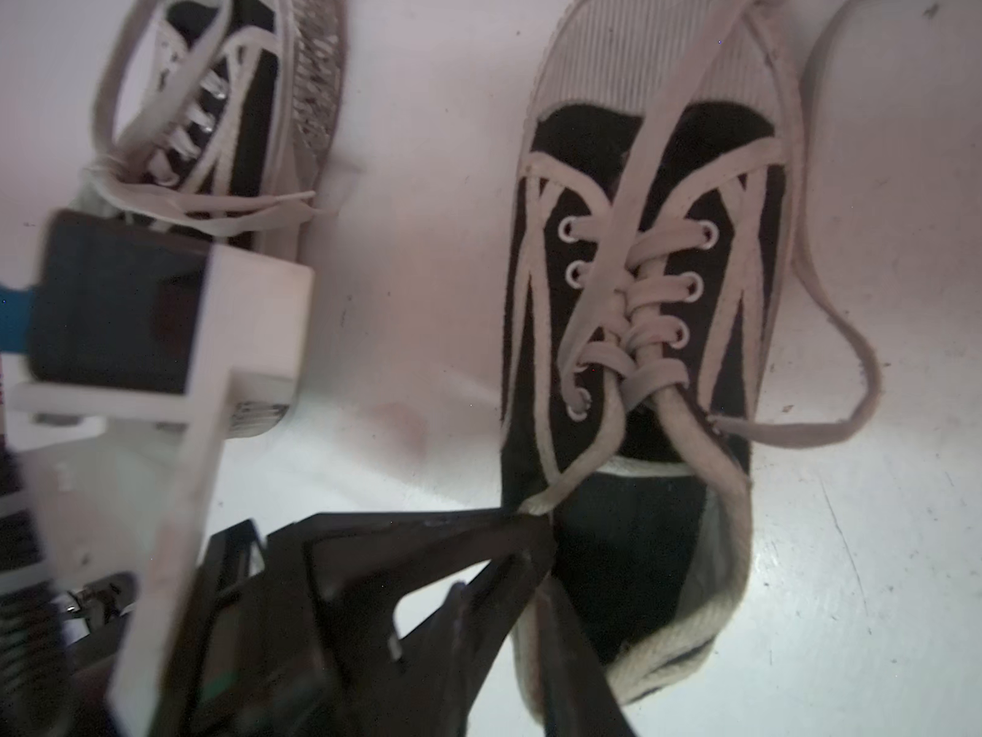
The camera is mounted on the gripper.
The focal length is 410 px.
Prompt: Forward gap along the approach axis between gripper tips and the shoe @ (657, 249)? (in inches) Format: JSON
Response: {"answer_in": 2.5}

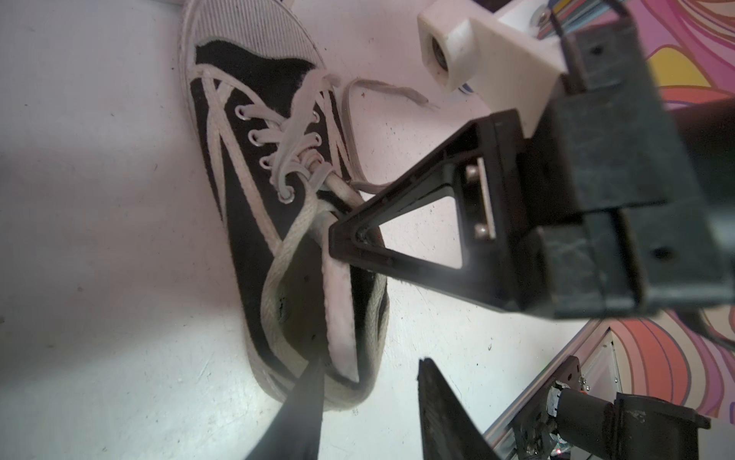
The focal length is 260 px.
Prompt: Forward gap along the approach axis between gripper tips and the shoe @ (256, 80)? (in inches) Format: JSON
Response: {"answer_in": 4.1}

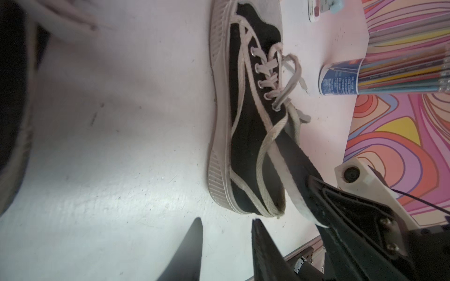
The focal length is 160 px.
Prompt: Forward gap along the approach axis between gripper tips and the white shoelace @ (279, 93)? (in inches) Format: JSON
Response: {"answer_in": 3.4}

